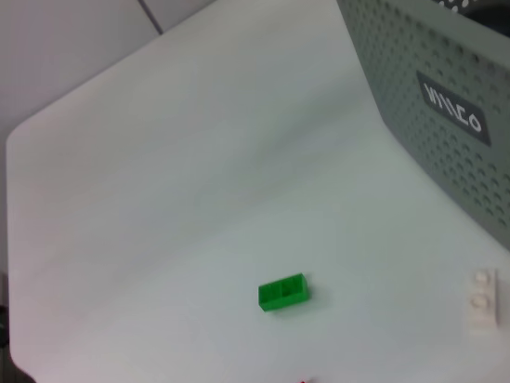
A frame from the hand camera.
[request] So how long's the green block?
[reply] 35 millimetres
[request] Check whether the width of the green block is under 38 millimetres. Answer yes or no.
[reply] yes
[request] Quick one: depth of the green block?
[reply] 369 millimetres
